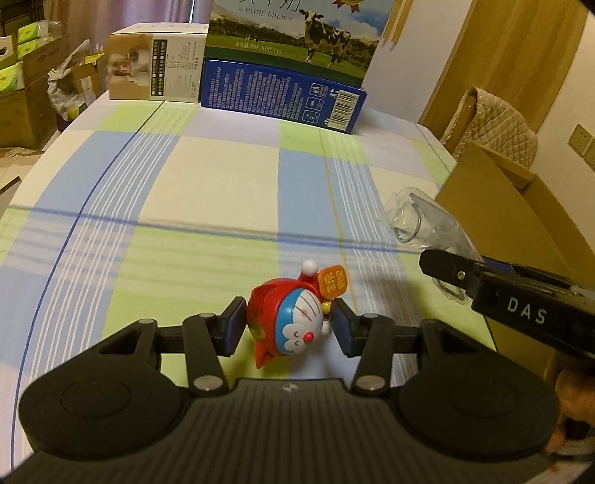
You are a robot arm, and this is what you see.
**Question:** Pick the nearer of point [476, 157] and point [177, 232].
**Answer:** Point [177, 232].

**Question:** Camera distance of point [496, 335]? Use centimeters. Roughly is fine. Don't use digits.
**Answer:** Twenty-five centimetres.

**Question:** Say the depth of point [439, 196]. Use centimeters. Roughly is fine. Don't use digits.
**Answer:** Thirty-eight centimetres.

